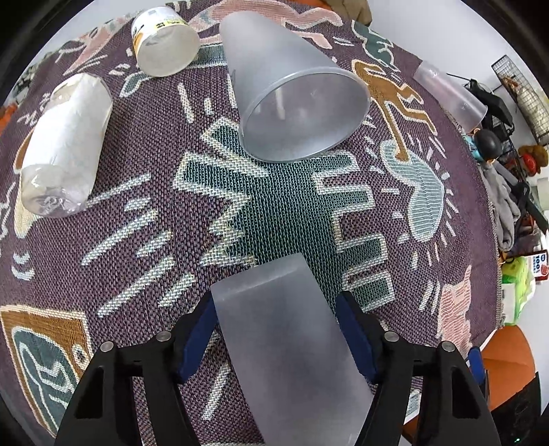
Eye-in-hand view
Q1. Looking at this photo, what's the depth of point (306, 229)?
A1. 14.9 centimetres

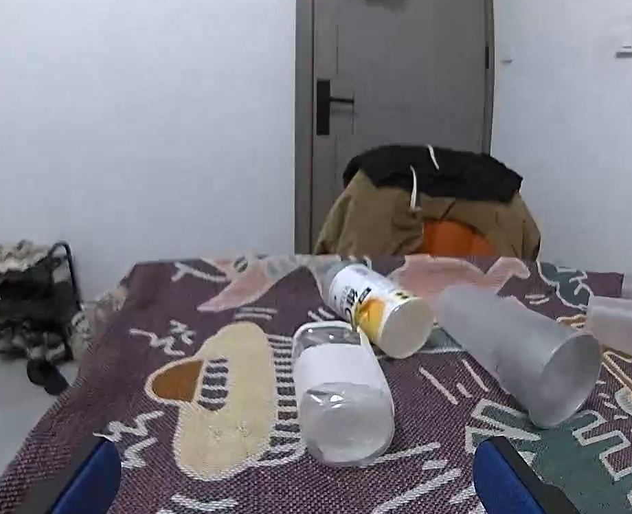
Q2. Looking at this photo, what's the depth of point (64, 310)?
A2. 160.5 centimetres

